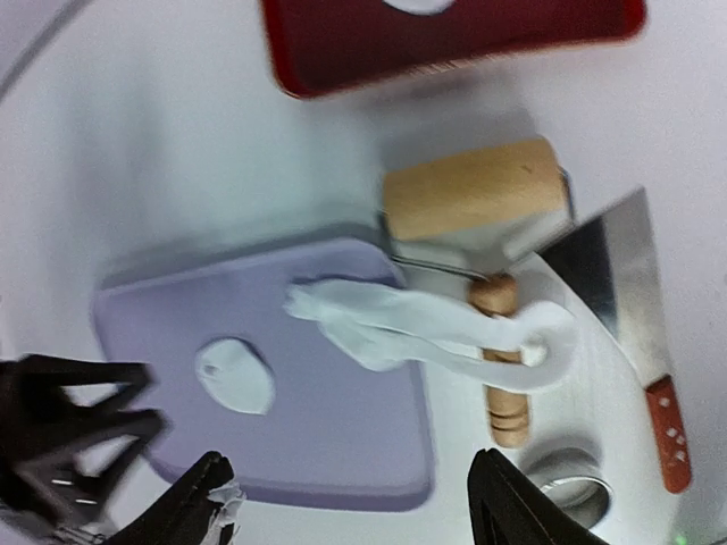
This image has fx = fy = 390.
The surface at <443, 106> and the surface at <316, 329>: which is further from the camera? The surface at <316, 329>.
So how much further back is the surface at <167, 442> than the surface at <665, 211>, then? Around 16 cm.
What distance is the surface at <135, 176> from the camera at? Around 29 cm.
Identify whichever of the surface at <58, 355> and the surface at <168, 303> lies farther from the camera. The surface at <58, 355>.
Roughly how far is the surface at <443, 106> from the surface at <135, 176> in the actual scene? Around 25 cm.
what's the real distance the surface at <168, 303> to the surface at <316, 329> Around 13 cm.
